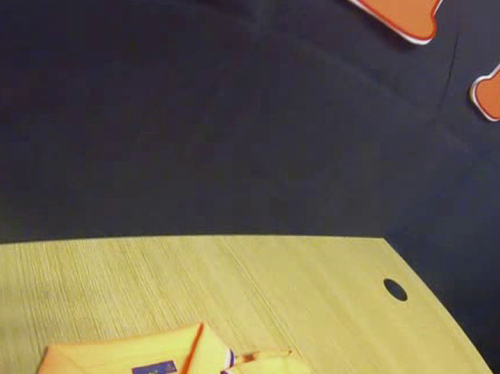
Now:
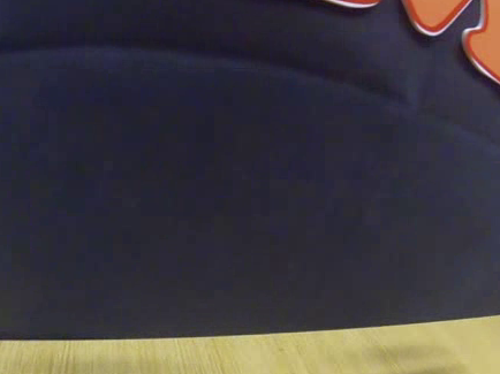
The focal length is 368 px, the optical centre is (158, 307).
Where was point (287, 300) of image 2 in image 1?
[126, 204]
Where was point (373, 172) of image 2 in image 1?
[220, 76]
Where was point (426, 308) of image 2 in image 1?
[284, 222]
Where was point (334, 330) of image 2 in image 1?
[181, 238]
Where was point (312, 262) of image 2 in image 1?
[150, 165]
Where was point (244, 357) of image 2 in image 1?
[83, 262]
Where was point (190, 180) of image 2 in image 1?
[18, 81]
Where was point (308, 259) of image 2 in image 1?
[145, 161]
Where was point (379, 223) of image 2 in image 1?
[225, 129]
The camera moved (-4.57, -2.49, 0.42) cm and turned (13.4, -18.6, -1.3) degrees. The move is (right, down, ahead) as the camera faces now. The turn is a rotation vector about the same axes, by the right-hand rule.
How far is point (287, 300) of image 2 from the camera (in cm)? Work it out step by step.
Match in image 1: (126, 204)
Lens distortion: too large to triangulate
Depth ≈ 37.4 cm
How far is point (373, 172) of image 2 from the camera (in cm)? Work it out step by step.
Match in image 1: (220, 76)
Lens distortion: too large to triangulate
Depth ≈ 26.2 cm
